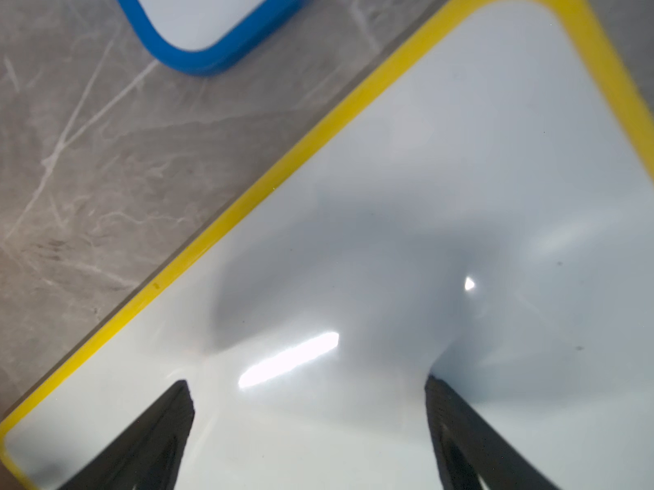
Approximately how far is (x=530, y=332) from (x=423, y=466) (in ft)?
0.22

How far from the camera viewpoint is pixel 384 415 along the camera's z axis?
0.366ft

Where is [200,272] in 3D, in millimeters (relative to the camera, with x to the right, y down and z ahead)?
(-49, 10, 104)

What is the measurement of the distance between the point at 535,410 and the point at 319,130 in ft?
0.39

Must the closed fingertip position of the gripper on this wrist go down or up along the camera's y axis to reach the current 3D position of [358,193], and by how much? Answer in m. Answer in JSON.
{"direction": "up", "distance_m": 0.065}

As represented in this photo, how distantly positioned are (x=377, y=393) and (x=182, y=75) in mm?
127

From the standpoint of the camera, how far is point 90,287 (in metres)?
0.11

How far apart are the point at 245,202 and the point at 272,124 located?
26 mm

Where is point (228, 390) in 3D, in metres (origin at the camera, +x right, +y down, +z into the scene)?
(-0.043, 0.059, 0.117)

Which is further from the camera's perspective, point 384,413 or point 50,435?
point 50,435

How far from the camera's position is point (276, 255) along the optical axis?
0.10m

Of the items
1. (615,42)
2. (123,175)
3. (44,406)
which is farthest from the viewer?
(44,406)

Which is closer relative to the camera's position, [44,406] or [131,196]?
[131,196]

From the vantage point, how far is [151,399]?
0.12 meters

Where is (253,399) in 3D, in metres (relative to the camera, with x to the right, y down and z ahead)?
(-0.032, 0.061, 0.117)

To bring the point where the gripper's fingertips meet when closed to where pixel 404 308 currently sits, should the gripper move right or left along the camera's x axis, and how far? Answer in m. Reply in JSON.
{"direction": "right", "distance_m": 0.032}

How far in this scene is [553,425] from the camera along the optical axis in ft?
0.34

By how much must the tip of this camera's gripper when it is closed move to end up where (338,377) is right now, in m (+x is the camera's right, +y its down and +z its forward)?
(0.010, -0.001, 0.013)

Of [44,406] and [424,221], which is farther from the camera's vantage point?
[44,406]

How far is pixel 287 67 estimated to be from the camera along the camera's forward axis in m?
0.08

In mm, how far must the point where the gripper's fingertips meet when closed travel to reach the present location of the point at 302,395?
20

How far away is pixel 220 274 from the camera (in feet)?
0.34

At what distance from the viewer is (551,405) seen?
10.2cm

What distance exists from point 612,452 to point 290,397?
11.6cm

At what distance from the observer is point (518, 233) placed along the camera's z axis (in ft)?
0.29

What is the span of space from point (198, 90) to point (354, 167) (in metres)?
0.06

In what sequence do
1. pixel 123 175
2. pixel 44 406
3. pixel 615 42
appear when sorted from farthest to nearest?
pixel 44 406, pixel 123 175, pixel 615 42
